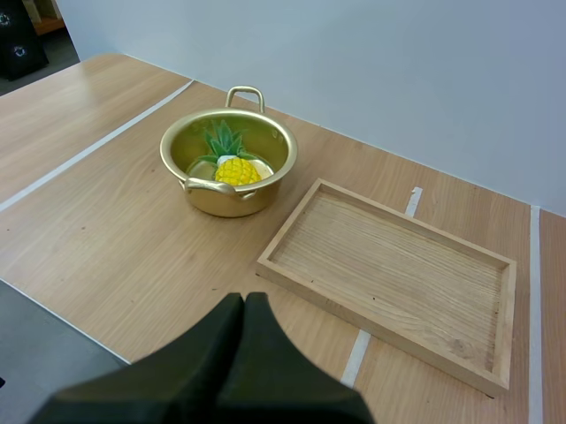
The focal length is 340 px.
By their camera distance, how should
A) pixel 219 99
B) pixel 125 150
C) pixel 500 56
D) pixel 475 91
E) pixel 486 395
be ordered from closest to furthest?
pixel 486 395 < pixel 500 56 < pixel 475 91 < pixel 125 150 < pixel 219 99

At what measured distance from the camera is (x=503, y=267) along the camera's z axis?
402mm

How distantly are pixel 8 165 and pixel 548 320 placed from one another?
697 millimetres

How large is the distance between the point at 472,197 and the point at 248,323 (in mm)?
501

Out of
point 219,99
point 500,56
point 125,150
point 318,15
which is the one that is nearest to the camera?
point 500,56

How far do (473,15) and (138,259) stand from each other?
1.546 ft

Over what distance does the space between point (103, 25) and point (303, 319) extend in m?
0.691

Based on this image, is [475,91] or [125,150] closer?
[475,91]

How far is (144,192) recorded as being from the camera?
45.1 cm

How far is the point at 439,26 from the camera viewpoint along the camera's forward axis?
0.410m

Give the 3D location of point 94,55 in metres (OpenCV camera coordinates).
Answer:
(-0.416, -0.349, 0.738)

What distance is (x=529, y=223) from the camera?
47.6 centimetres

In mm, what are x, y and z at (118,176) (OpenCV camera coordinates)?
(-227, -53, 466)

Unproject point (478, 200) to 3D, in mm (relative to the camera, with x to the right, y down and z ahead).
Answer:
(283, -21, 498)

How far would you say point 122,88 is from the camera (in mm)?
609

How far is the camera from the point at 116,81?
0.622 meters

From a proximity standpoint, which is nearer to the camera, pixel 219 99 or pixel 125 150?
pixel 125 150

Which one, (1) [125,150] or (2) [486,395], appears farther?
(1) [125,150]

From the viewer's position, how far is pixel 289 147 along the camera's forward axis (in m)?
0.429

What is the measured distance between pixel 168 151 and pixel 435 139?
37.7 cm

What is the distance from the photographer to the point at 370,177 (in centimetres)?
51.2

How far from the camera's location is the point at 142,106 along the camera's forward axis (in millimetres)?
578

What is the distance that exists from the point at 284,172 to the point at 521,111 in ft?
1.024
